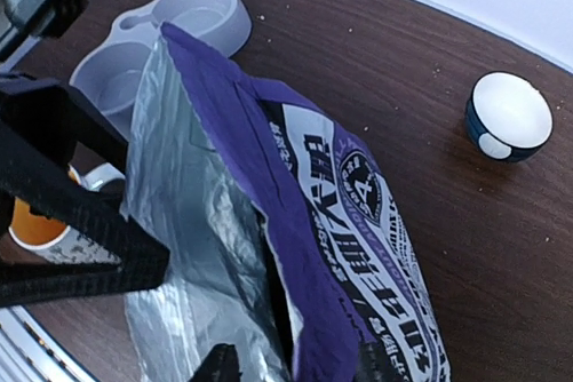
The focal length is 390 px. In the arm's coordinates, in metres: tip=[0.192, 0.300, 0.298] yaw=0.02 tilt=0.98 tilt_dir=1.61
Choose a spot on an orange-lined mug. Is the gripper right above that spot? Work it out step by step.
Orange-lined mug: pixel (45, 236)
Going straight down, the gripper lands at: (297, 360)
Error right in the image: about -0.243 m
Error up in the image: about 0.099 m
Image right, in the arm's axes = (cos(yaw), sin(yaw)) = (cos(0.02), sin(0.02)) = (1.000, 0.020)
Image up, in the arm's axes = (-sin(yaw), cos(yaw)) = (-0.020, 1.000)
Move = error right * image right + error up * image up = -0.243 * (1.000, 0.020) + 0.099 * (-0.020, 1.000) = (-0.245, 0.094) m
Goal = tip + move = (0.192, 0.300) + (-0.245, 0.094) = (-0.053, 0.394) m
Distance to move = sqrt((-0.245)^2 + 0.094^2) = 0.262 m
Lined up (within 0.02 m)? 0.262 >= 0.02, so no
